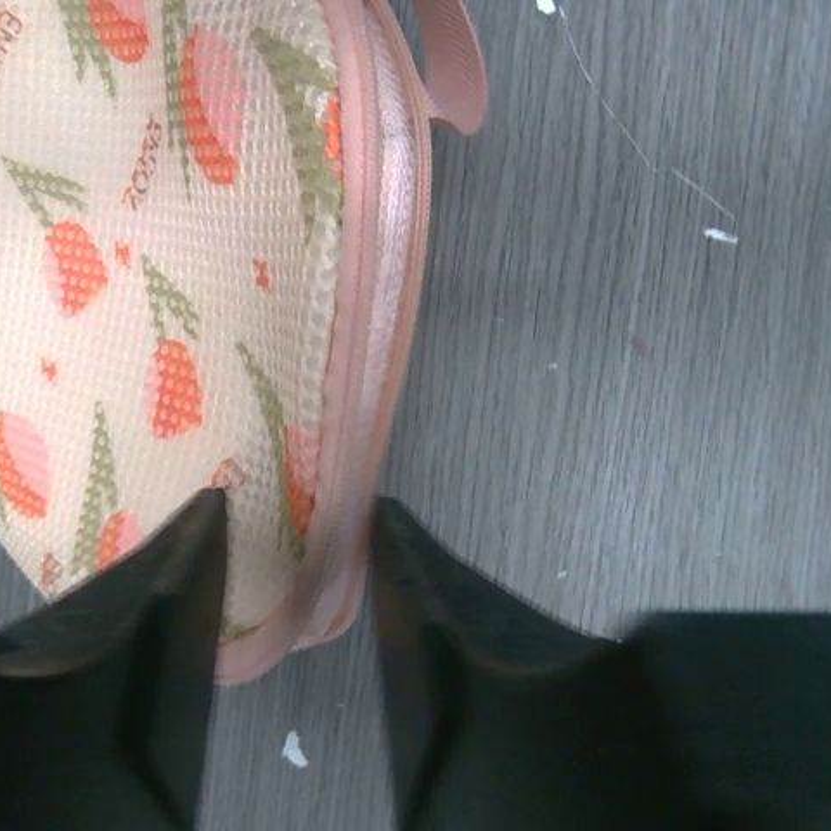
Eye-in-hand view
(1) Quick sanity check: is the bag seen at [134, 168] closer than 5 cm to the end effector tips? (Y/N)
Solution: N.
